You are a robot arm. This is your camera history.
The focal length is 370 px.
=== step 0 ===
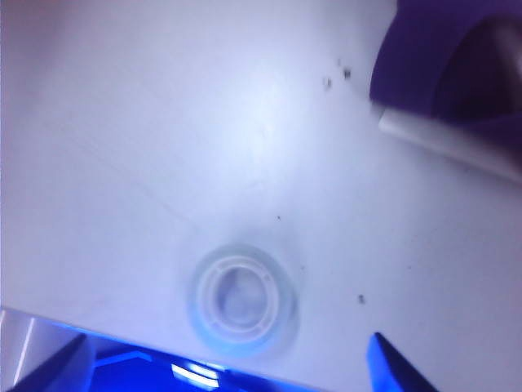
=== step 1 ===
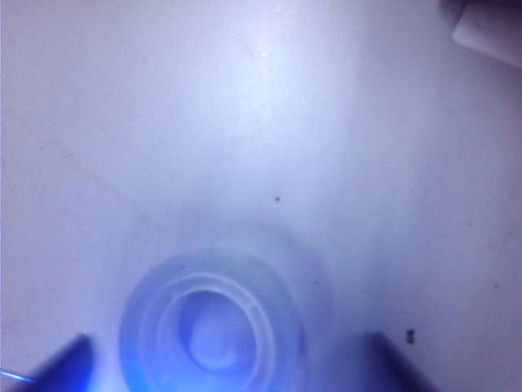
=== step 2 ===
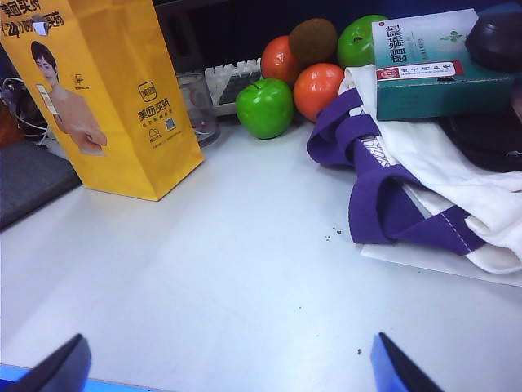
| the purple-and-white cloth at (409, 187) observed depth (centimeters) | 27.9 |
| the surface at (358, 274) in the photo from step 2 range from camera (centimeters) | 28.5 |
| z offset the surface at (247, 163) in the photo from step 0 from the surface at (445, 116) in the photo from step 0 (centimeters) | 3.3 |
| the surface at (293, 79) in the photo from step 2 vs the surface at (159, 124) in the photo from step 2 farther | surface at (293, 79) in the photo from step 2 |
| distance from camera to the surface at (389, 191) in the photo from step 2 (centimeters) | 28.5 |
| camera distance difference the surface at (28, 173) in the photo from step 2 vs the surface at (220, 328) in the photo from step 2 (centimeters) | 28.3 |
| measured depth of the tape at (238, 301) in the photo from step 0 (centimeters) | 17.6 |
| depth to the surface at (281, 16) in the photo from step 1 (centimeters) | 11.7 |
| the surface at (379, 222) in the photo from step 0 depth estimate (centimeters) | 17.5 |
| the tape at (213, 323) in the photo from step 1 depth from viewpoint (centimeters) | 11.3 |
